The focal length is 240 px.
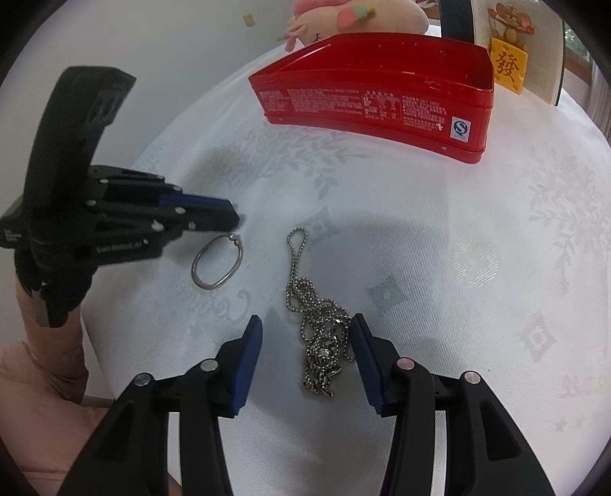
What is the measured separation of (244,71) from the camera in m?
0.479

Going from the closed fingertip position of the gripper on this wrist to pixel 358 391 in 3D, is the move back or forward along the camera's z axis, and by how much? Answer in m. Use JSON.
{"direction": "back", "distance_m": 0.025}

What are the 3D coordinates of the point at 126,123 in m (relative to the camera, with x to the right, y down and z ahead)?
(-0.465, -0.356, 0.399)

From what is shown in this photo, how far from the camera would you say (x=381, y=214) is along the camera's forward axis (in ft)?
0.486

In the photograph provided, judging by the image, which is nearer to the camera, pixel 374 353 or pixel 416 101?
pixel 374 353

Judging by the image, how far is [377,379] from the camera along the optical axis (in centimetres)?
7.3

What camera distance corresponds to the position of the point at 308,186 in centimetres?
18.0

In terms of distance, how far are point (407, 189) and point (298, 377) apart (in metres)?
0.142

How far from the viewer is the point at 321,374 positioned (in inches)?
4.41

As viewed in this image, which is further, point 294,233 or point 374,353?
point 294,233

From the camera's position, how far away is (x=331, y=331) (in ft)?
0.402

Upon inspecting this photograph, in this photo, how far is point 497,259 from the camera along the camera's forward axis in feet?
0.357

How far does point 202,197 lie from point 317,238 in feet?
0.306

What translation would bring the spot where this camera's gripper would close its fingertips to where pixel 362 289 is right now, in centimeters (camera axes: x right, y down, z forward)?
(3.1, -2.0, 0.0)

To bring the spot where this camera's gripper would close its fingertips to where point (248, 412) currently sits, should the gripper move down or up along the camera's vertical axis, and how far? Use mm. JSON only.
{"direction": "down", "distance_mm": 53}

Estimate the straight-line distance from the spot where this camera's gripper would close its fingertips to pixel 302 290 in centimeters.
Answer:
2.1

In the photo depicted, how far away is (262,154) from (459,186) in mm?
186

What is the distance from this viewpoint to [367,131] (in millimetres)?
187

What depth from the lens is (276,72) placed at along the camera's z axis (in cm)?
22.4

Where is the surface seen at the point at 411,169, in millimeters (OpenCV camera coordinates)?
(82, -70, 158)

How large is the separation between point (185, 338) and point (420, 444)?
160mm

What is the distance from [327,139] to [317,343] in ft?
0.593

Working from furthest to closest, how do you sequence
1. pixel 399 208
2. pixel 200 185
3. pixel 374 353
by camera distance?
pixel 200 185 > pixel 399 208 > pixel 374 353

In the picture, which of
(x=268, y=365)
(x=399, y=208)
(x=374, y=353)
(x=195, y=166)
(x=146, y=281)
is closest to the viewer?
(x=374, y=353)

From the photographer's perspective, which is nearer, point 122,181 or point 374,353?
point 374,353

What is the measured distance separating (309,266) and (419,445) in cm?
11.8

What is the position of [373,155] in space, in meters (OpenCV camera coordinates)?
(0.057, -0.087, 0.176)
